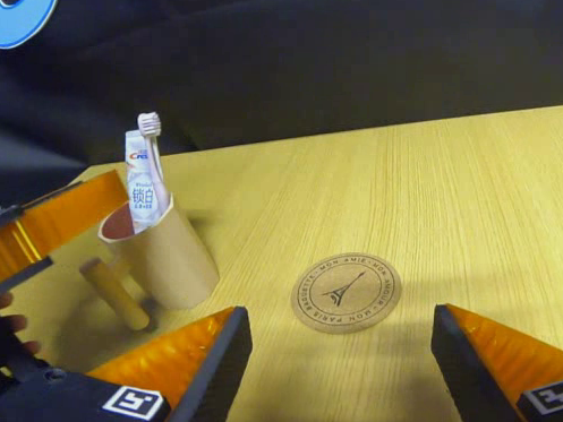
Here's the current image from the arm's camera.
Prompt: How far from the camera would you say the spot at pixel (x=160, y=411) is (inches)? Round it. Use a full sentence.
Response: The spot at pixel (x=160, y=411) lies at roughly 3 in from the camera.

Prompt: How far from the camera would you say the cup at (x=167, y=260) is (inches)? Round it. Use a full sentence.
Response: The cup at (x=167, y=260) lies at roughly 12 in from the camera.

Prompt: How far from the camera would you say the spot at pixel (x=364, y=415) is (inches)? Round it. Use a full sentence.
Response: The spot at pixel (x=364, y=415) lies at roughly 8 in from the camera.

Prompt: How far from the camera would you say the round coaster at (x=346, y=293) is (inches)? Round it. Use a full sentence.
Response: The round coaster at (x=346, y=293) lies at roughly 11 in from the camera.

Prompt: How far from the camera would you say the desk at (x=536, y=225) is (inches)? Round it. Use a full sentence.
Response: The desk at (x=536, y=225) lies at roughly 10 in from the camera.

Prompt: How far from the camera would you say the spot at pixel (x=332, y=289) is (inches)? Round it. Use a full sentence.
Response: The spot at pixel (x=332, y=289) lies at roughly 12 in from the camera.

